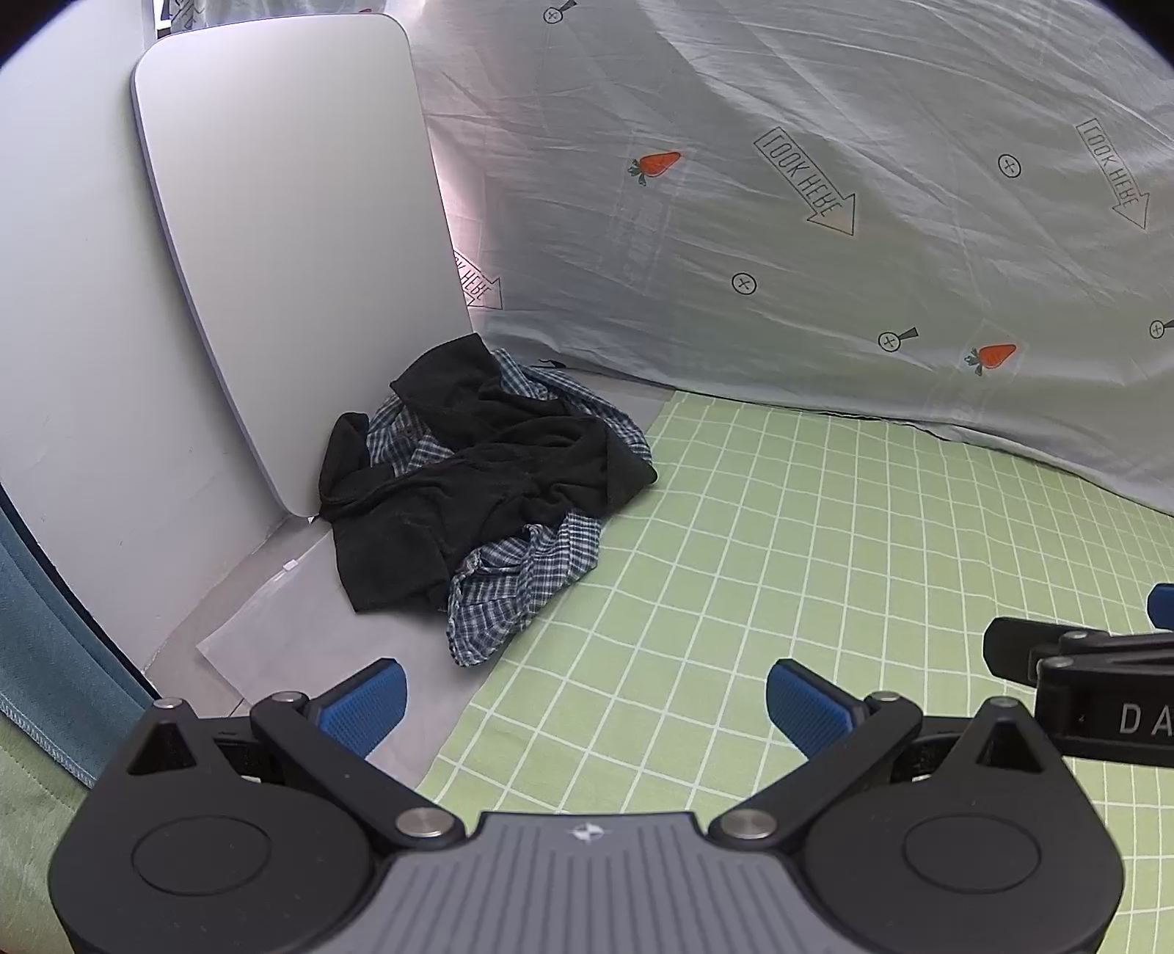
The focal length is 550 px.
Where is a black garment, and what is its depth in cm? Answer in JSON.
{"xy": [469, 470], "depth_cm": 51.9}
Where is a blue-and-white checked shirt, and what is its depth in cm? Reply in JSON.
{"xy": [513, 587], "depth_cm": 44.9}
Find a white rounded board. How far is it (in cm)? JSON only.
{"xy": [293, 243], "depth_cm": 45.5}
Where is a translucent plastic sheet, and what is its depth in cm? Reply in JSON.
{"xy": [278, 623], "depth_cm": 45.0}
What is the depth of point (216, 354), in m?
0.42
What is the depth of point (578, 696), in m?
0.38
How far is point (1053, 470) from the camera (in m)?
0.53
